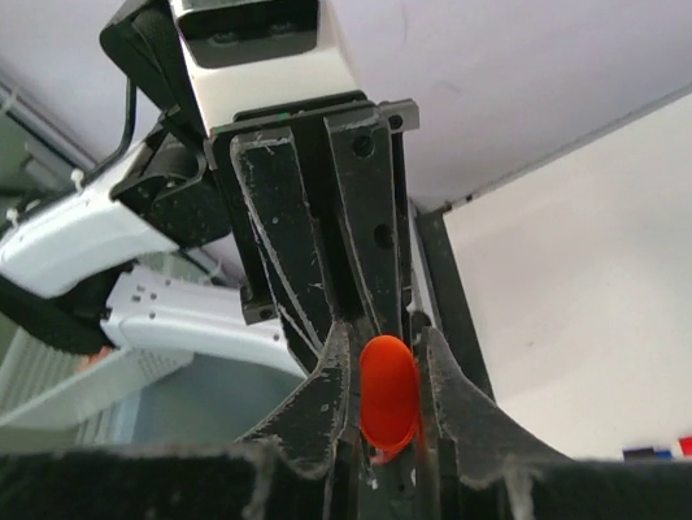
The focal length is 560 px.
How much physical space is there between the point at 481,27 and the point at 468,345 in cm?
35.4

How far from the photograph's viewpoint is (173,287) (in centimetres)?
50.0

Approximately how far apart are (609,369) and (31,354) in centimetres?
86.6

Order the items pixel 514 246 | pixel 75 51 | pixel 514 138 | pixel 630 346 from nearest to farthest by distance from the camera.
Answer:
1. pixel 630 346
2. pixel 514 246
3. pixel 75 51
4. pixel 514 138

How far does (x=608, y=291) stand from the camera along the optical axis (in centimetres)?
50.7

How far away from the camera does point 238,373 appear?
2.424ft

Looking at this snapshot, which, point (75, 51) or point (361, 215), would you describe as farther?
point (75, 51)

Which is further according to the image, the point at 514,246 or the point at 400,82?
the point at 400,82

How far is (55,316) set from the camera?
472mm

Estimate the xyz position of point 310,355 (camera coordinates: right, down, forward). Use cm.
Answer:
(-1.3, 3.7, 21.8)

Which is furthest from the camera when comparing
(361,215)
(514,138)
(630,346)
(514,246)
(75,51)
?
(514,138)

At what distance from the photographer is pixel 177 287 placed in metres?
0.50

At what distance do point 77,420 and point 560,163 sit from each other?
30.29 inches

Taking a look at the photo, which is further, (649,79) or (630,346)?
(649,79)

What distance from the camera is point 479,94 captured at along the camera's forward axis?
67.8 centimetres

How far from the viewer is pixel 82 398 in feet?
2.65

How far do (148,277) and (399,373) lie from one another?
1.423ft

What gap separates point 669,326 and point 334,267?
385mm

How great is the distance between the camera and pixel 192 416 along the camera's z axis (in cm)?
74.3

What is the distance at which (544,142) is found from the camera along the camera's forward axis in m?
0.72

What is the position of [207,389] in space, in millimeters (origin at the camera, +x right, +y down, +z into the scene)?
(-182, 171, 757)

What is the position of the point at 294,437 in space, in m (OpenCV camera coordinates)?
(-0.007, 0.025, 0.079)

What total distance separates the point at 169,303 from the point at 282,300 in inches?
11.93
